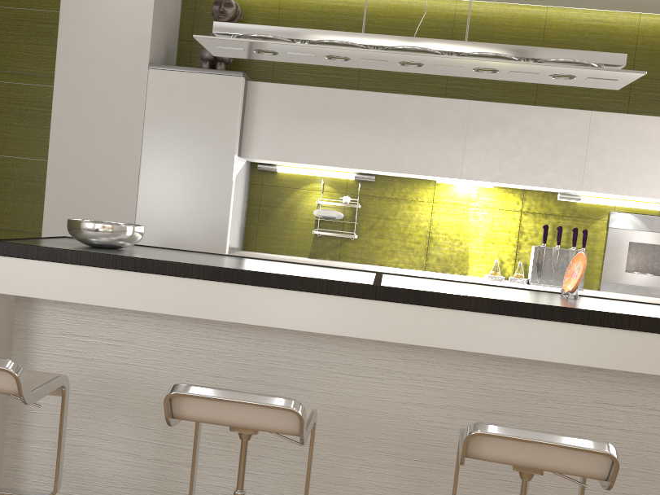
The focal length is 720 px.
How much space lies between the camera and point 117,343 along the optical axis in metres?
2.87

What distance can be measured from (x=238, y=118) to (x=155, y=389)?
1686 mm

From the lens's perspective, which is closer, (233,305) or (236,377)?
(233,305)

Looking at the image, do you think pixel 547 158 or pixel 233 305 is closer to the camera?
pixel 233 305

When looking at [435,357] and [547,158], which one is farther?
[547,158]

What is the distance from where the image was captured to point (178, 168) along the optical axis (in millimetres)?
3987

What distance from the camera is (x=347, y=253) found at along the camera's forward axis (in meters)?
4.39

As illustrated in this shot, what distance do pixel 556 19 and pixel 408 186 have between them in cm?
127

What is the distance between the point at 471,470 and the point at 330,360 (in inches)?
26.9

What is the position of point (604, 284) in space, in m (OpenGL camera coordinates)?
(1.60, -0.22, -4.26)

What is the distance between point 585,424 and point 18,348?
2.25m

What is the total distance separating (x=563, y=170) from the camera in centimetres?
394

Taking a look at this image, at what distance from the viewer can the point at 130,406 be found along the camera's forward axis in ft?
9.43

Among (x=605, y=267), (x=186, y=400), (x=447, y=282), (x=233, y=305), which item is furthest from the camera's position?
(x=605, y=267)

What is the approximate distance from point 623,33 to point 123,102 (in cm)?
287

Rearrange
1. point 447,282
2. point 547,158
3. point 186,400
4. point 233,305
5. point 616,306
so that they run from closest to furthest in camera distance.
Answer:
point 186,400
point 233,305
point 616,306
point 447,282
point 547,158

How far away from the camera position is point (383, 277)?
301 cm

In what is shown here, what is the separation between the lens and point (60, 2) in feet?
13.1

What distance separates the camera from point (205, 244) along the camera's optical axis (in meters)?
3.99

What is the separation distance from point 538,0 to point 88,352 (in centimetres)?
303

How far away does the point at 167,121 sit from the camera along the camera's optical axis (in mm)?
3982

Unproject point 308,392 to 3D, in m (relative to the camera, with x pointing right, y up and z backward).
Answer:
(-0.09, -0.56, -2.81)

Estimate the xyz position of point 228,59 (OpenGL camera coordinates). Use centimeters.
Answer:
(-59, 108, -415)
